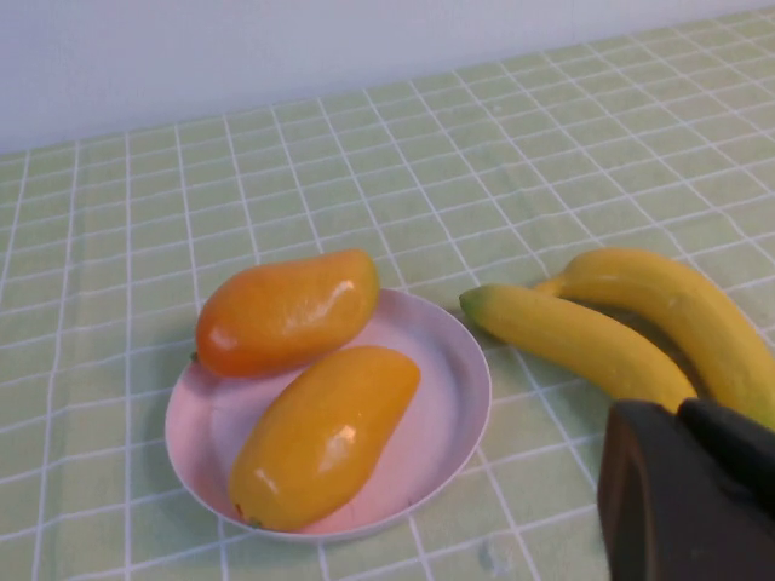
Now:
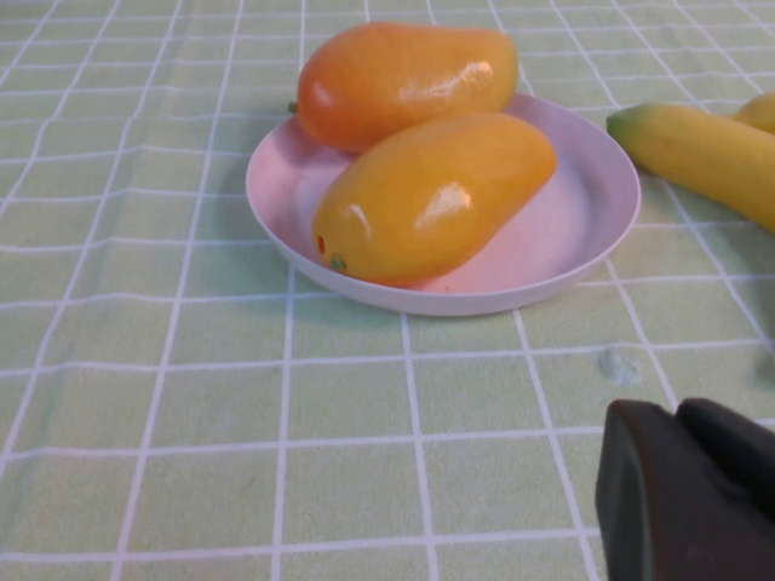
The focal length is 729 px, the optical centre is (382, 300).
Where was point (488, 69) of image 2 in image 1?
[352, 287]
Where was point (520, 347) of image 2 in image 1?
[416, 554]
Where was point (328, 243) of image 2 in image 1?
[245, 509]
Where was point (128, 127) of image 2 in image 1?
[51, 382]
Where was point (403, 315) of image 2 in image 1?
[320, 544]
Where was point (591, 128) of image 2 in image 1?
[446, 317]
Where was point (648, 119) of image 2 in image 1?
[489, 302]
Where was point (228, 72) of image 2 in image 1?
[130, 296]
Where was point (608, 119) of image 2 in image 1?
[460, 298]
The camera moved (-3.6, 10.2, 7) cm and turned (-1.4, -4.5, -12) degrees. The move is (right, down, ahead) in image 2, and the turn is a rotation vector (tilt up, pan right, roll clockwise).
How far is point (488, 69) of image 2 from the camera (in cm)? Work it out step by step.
Same point in image 1: (352, 287)
Lens distortion: small
Without the rotation = (352, 287) rotated by (1.4, 4.5, 12) degrees = (414, 269)
Shift in y = 269 - 69 = 200 px
Pixels from centre = 269 - 300 = -31 px
Depth = (focal length * move down - pixels from centre * move ahead) / shift = (729 * 10.2 - (-31) * 7) / 200 = (7435.8 - (-217)) / 200 = 7652.8 / 200 = 38.3 cm
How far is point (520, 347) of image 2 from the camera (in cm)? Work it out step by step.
Same point in image 1: (416, 554)
Lens distortion: small
Without the rotation = (416, 554) rotated by (1.4, 4.5, 12) degrees = (421, 543)
Shift in y = 543 - 347 = 196 px
Pixels from centre = 543 - 300 = 243 px
Depth = (focal length * move down - pixels from centre * move ahead) / shift = (729 * 10.2 - 243 * 7) / 196 = (7435.8 - 1701) / 196 = 5734.8 / 196 = 29.3 cm
